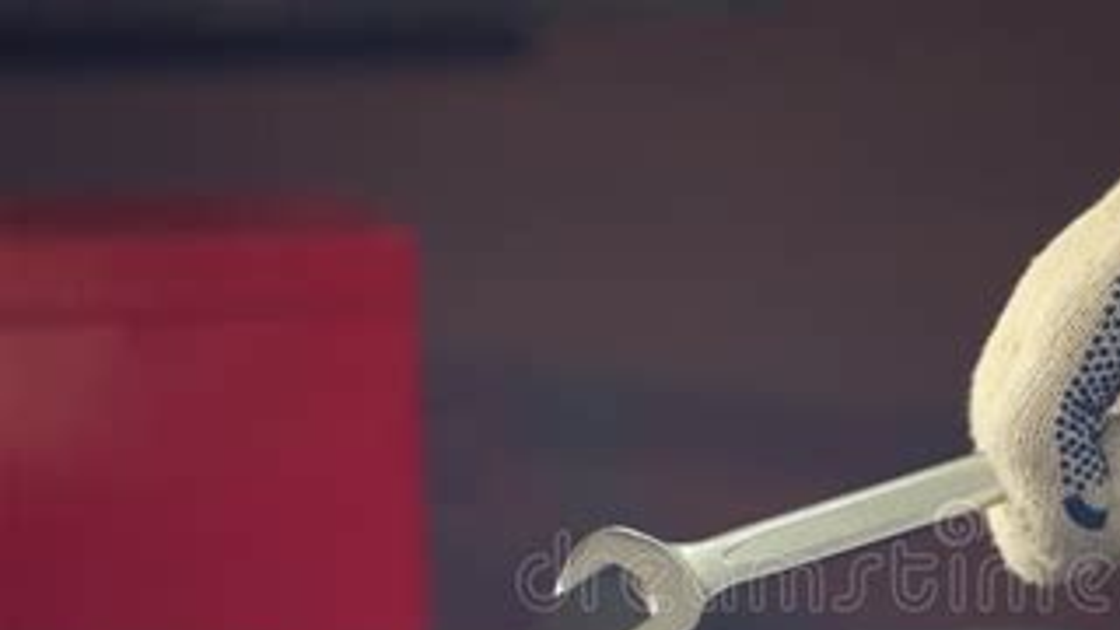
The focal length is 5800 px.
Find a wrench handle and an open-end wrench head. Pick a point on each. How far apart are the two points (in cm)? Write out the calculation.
Wrench handle: at (848, 523), depth ≈ 154.8 cm
Open-end wrench head: at (642, 579), depth ≈ 156.4 cm
Offset across the image ≈ 5.8 cm
Depth offset = 156.4 - 154.8 = 1.6 cm
Straight-line distance = √(offset across the image² + depth offset²) = √(5.8² + 1.6²) = 6.0 cm
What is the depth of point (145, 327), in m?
1.888
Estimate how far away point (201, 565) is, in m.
1.848
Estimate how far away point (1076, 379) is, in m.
1.539
